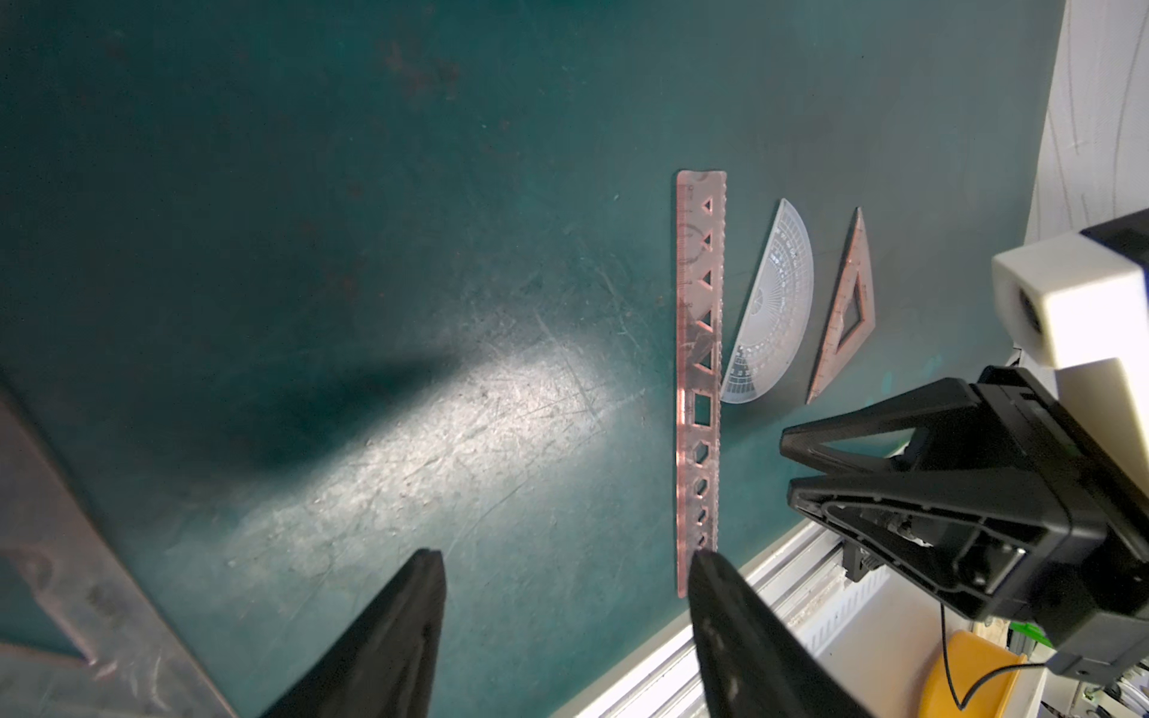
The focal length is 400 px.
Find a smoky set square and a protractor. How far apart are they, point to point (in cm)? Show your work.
Smoky set square: at (848, 304), depth ≈ 26.5 cm
Protractor: at (773, 310), depth ≈ 22.4 cm
Gap in the image plane ≈ 7.1 cm
Depth gap = 26.5 − 22.4 = 4.1 cm
Distance = √(gap in the image plane² + depth gap²) = √(7.1² + 4.1²) = 8.2 cm
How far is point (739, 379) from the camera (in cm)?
22.0
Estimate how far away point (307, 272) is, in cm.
11.1
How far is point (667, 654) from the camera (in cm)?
22.8
